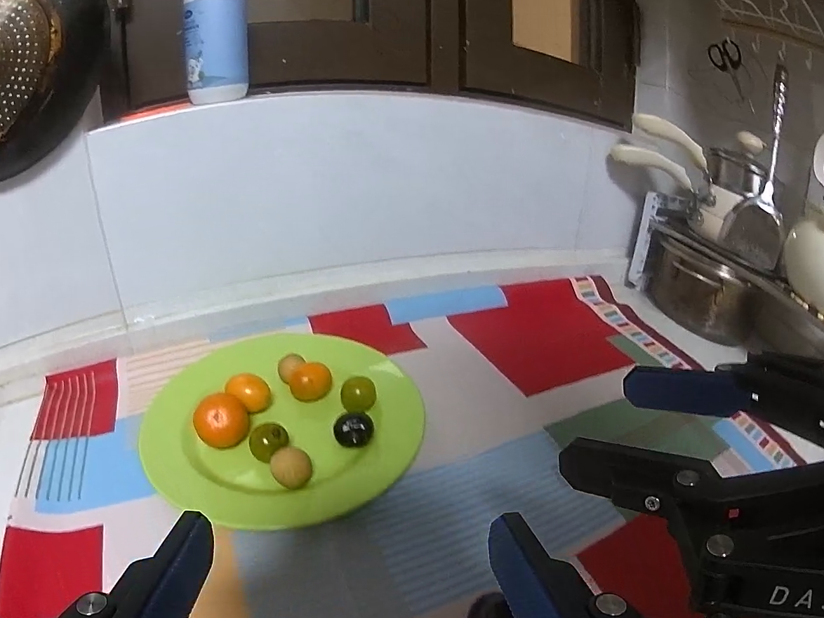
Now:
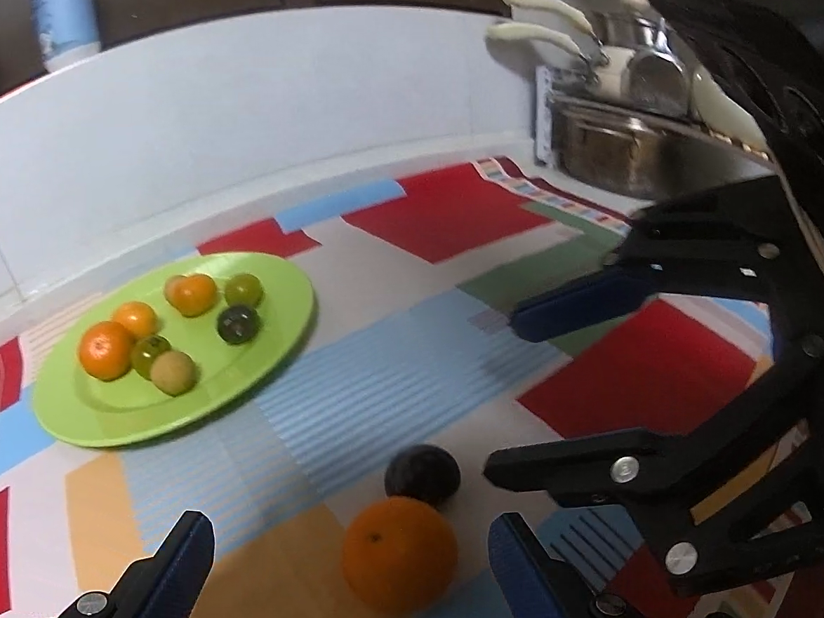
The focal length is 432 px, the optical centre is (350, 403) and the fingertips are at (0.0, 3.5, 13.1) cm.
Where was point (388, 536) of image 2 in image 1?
out of view
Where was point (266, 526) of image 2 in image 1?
out of view
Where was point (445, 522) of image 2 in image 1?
out of view
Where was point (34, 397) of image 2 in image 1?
[136, 440]
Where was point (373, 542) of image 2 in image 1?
out of view
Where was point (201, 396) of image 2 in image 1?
[313, 496]
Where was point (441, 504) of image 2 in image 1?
out of view
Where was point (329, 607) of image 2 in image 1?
out of view
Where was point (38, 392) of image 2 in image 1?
[142, 438]
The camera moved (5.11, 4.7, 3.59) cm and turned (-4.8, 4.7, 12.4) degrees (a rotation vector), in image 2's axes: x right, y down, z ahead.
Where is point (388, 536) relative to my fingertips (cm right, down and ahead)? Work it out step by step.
Match in image 1: out of view, so can't triangulate
Depth ≈ 13.4 cm
Right of the camera ≈ 1.2 cm
Down from the camera ≈ 4.3 cm
Offset = (right, down, depth) - fingertips = (1.2, 4.3, 13.4) - (0.0, 3.5, 13.1) = (1.2, 0.8, 0.3) cm
Between the fingers? yes
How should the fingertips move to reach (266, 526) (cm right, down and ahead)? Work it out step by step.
Match in image 1: out of view, so can't triangulate
Depth ≈ 18.1 cm
Right of the camera ≈ -3.7 cm
Down from the camera ≈ 5.4 cm
Offset = (right, down, depth) - fingertips = (-3.7, 5.4, 18.1) - (0.0, 3.5, 13.1) = (-3.7, 1.9, 5.0) cm
Between the fingers? no
